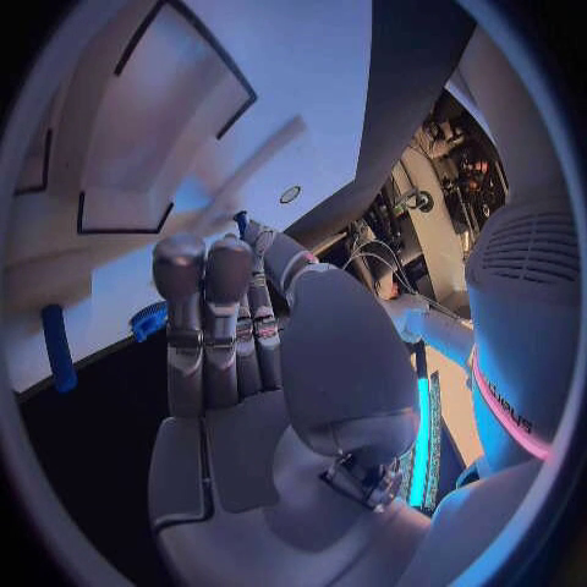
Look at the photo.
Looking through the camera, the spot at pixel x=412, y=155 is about 180 centimeters away.
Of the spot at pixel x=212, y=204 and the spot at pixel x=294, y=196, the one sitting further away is the spot at pixel x=294, y=196.
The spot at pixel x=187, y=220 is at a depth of 10 centimeters.
